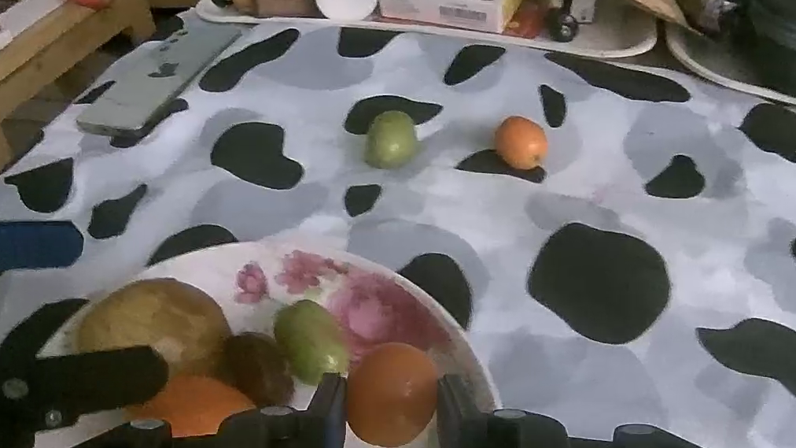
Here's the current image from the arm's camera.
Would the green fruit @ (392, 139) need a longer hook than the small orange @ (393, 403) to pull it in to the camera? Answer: Yes.
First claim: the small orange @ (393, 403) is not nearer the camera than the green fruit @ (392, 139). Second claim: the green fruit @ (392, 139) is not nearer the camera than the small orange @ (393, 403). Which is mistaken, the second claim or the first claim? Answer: The first claim.
